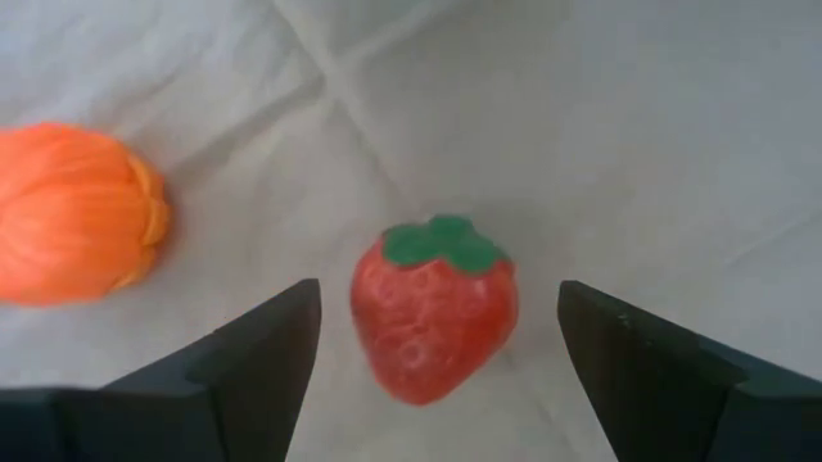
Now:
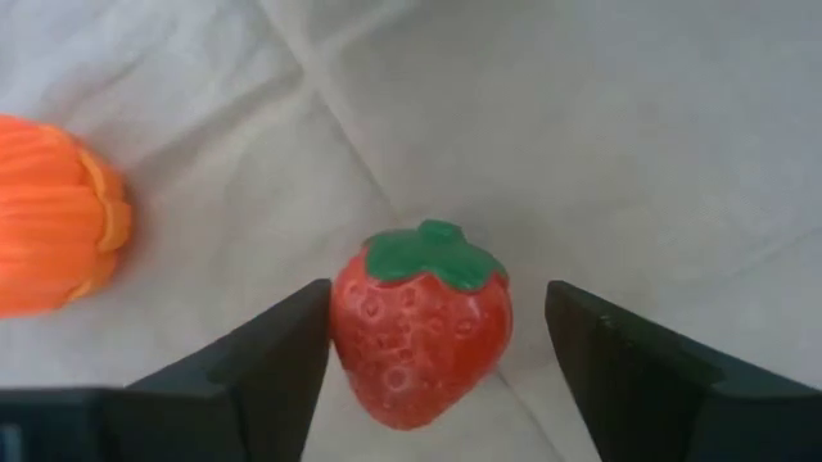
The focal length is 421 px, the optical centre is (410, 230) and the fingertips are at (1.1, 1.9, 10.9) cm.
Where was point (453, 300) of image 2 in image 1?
[462, 283]
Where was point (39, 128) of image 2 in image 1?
[93, 135]
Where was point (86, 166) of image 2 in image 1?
[133, 167]
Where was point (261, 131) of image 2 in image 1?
[286, 135]
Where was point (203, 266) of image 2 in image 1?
[234, 258]
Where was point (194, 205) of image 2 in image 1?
[226, 203]
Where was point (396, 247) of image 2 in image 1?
[410, 237]
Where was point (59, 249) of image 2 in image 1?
[108, 241]
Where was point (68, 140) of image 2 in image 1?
[117, 145]
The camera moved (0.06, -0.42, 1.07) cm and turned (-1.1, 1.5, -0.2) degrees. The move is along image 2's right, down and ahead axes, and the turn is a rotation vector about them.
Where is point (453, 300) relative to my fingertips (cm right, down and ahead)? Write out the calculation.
Match in image 1: (462, 283)
Lens distortion: small
Without the rotation = (462, 283) rotated by (1.1, -1.5, 0.2) degrees = (451, 275)
Disparity in y = 275 - 300 = -25 px
Pixels from centre = 275 - 230 = 45 px
Depth = (focal length * move down - pixels from centre * move ahead) / disparity = (421 * (-0.42) - 45 * 1.07) / (-25) = (-176.82 - 48.15) / (-25) = -224.97 / (-25) = 9.0 cm
Right of the camera = (x - centre x) * depth / focal length = (453 - 410) * 9.0 / 421 = 0.9 cm
Down from the camera = (y - centre y) * depth / focal length = (300 - 230) * 9.0 / 421 = 1.5 cm
From the fingertips = (right, down, depth) - fingertips = (0.9, 1.5, 9.0) - (1.1, 1.9, 10.9) = (-0.2, -0.4, -1.9) cm
Would closing now pinch that exact spot? maybe
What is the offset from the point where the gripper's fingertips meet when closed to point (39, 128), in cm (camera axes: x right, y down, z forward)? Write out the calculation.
Match in image 1: (93, 135)
Lens distortion: small
Without the rotation = (93, 135) rotated by (1.1, -1.5, 0.2) degrees = (74, 123)
Disparity in x = 74 - 39 = 35 px
Pixels from centre = 74 - 410 = -336 px
Depth = (focal length * move right - pixels from centre * move ahead) / disparity = (421 * 0.06 - (-336) * 1.07) / 35 = (25.26 - (-359.52)) / 35 = 384.78 / 35 = 11.0 cm
Right of the camera = (x - centre x) * depth / focal length = (39 - 410) * 11.0 / 421 = -9.7 cm
Down from the camera = (y - centre y) * depth / focal length = (128 - 230) * 11.0 / 421 = -2.7 cm
From the fingertips = (right, down, depth) - fingertips = (-9.7, -2.7, 11.0) - (1.1, 1.9, 10.9) = (-10.8, -4.6, 0.1) cm
Would closing now pinch that exact spot? no
